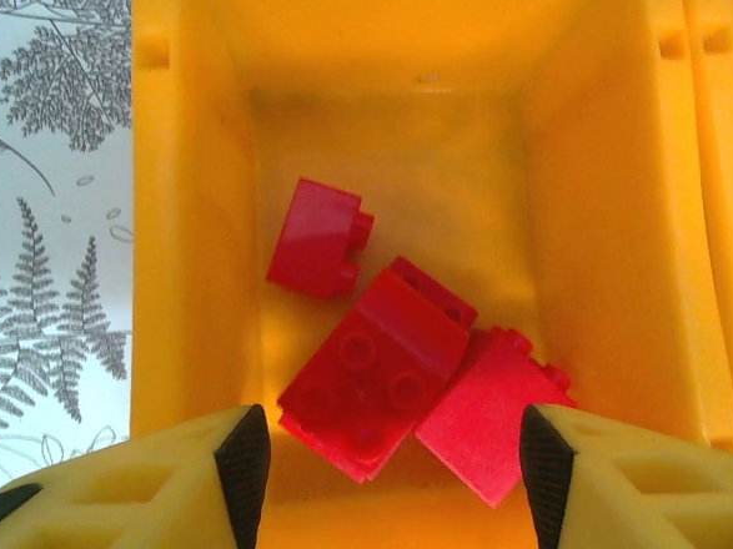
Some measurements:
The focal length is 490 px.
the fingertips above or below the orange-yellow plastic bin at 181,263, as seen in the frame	Below
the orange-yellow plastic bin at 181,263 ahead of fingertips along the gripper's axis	1.6 centimeters
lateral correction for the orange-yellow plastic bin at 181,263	Left
